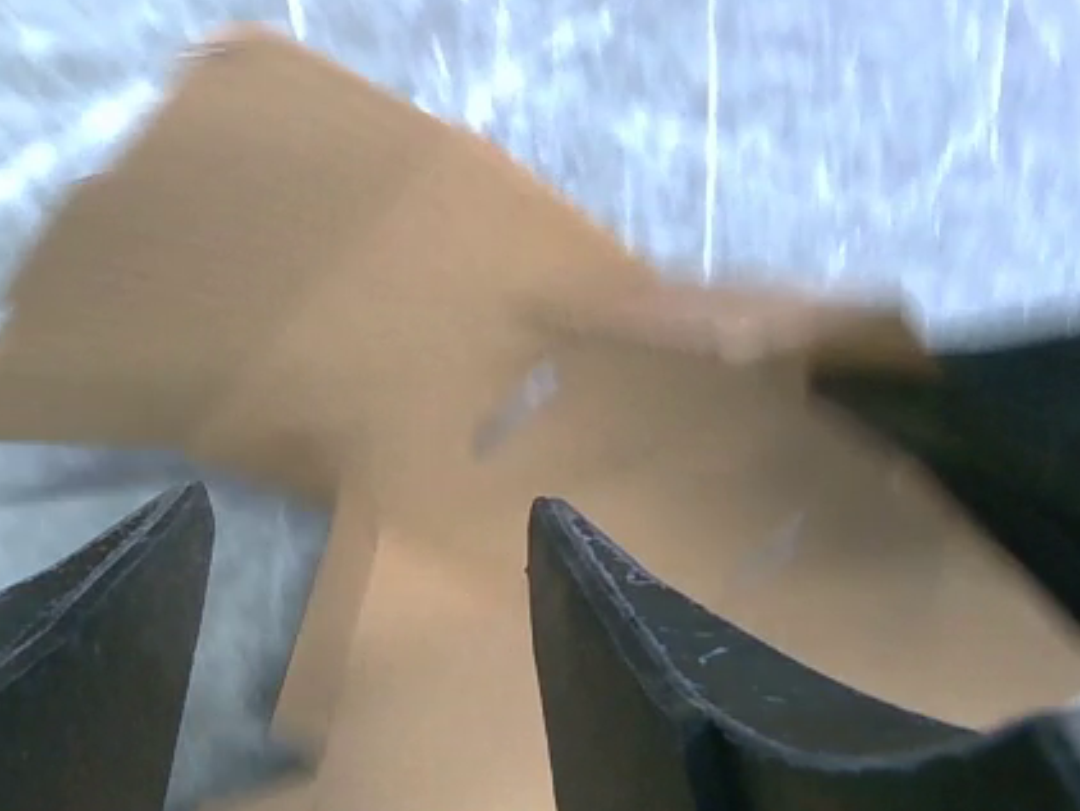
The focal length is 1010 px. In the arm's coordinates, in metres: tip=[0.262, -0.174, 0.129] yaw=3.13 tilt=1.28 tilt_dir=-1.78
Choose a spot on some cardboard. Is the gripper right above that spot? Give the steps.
Cardboard: pixel (316, 292)
Spot straight below the gripper: (127, 602)
Error right in the image ≈ 0.019 m
Error up in the image ≈ 0.065 m
Image right, in the arm's axes = (cos(yaw), sin(yaw)) = (cos(3.13), sin(3.13)) = (-1.000, 0.012)
Image up, in the arm's axes = (-sin(yaw), cos(yaw)) = (-0.012, -1.000)
Move = error right * image right + error up * image up = 0.019 * (-1.000, 0.012) + 0.065 * (-0.012, -1.000) = (-0.020, -0.065) m
Target = tip + move = (0.262, -0.174) + (-0.020, -0.065) = (0.242, -0.239) m
Length of the move = sqrt((-0.020)^2 + (-0.065)^2) = 0.068 m
Lined up (within 0.02 m)? 0.068 >= 0.02, so no
